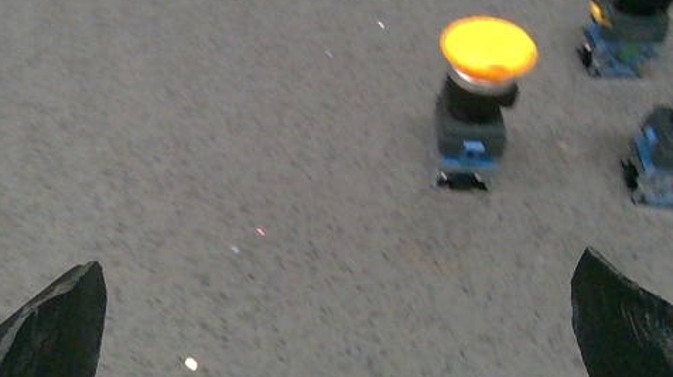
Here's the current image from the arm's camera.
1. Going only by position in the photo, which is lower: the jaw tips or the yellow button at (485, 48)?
the jaw tips
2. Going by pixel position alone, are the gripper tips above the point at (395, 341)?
yes
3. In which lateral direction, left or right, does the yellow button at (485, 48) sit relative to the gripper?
right
